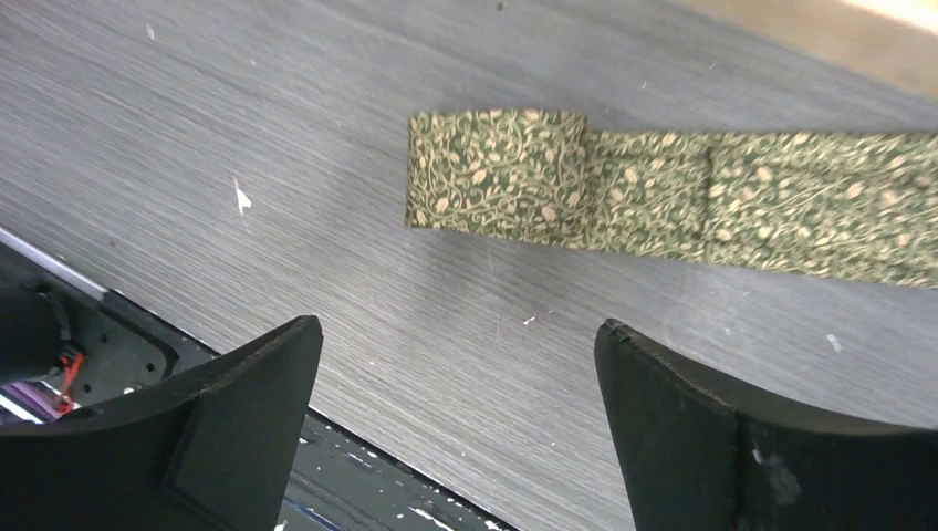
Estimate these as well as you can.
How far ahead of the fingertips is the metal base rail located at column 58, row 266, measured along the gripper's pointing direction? 13.4 centimetres
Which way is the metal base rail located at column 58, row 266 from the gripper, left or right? left
